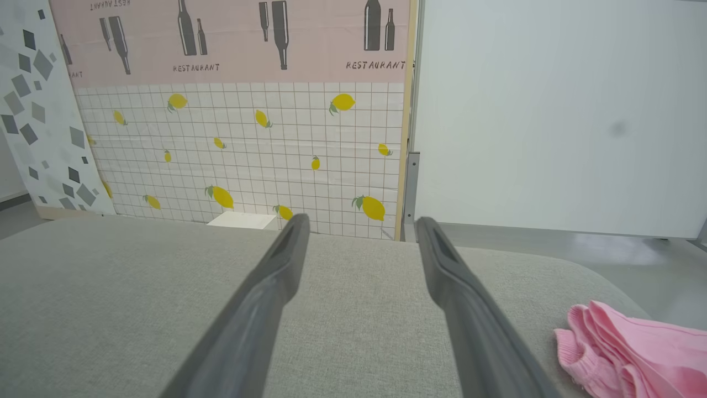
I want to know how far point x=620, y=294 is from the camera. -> Approx. 35.2 cm.
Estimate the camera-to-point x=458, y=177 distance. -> Approx. 100.1 cm.
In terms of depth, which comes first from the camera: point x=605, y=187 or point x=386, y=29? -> Point x=386, y=29.
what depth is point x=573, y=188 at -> Approx. 95.1 cm.
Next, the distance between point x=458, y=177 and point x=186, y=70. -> Approx. 99.8 cm.
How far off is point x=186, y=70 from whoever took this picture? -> Approx. 88.0 cm.
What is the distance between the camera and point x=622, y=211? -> Approx. 95.2 cm.
